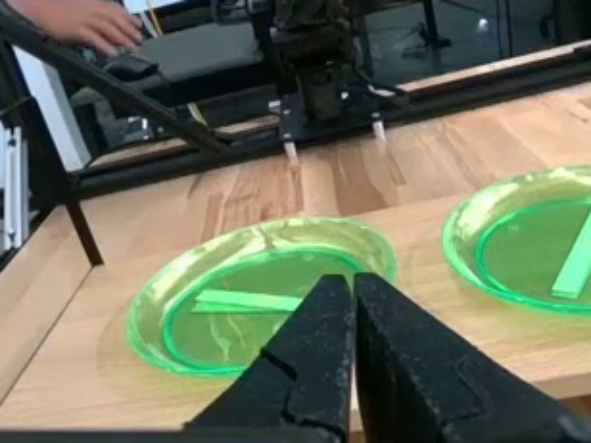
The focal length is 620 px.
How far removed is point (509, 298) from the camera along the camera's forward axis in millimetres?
308

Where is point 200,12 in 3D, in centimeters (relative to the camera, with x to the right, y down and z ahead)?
(-49.6, -109.5, 321.0)

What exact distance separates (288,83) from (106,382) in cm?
57.5

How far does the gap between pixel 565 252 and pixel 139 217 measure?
462 millimetres

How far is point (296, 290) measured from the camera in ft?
1.219

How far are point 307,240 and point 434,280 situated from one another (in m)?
0.094

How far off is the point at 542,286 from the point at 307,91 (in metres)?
0.473

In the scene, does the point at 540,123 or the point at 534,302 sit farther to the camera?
the point at 540,123

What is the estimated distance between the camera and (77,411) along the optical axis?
32.6 cm

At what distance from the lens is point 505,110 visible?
712 mm

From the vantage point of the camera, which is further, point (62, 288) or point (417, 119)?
point (417, 119)

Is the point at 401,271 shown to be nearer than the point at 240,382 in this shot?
No

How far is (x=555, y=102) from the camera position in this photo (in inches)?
27.25

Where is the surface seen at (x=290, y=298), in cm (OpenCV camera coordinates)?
(-0.3, 4.4, 36.4)

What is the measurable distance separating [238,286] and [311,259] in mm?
48

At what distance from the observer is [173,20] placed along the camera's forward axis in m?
3.221

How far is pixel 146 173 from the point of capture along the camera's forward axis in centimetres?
77.5

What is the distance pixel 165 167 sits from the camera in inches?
30.35

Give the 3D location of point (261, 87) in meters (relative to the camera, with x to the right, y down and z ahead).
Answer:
(-0.059, -0.237, 1.087)

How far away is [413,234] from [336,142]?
0.360 meters

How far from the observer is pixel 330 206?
0.590 m

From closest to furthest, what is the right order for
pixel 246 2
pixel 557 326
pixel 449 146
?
pixel 557 326 < pixel 246 2 < pixel 449 146

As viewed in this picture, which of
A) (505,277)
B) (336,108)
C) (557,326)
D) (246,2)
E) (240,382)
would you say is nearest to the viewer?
(240,382)
